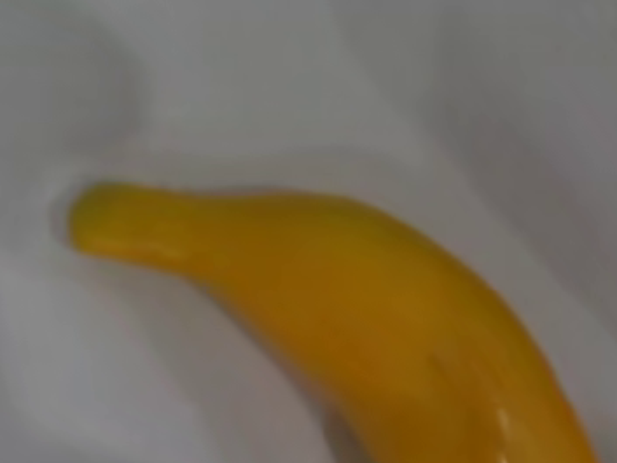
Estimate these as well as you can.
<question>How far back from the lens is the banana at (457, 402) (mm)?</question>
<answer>181 mm</answer>
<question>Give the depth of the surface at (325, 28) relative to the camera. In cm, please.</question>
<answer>21.7 cm</answer>
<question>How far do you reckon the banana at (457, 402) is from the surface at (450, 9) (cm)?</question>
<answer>8.8 cm</answer>
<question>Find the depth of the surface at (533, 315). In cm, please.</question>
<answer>22.1 cm</answer>
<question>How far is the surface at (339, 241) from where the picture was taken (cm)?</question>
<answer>18.4 cm</answer>
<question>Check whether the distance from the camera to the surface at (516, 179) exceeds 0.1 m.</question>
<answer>yes</answer>
